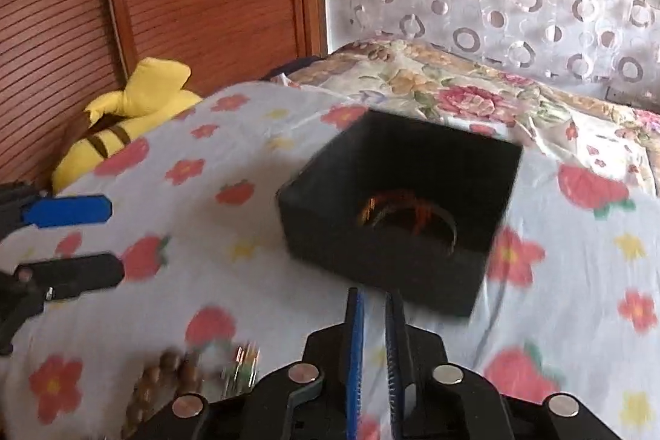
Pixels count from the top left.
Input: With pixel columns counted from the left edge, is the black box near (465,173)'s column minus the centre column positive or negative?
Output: Positive
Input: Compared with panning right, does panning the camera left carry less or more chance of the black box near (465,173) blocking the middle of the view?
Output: Less
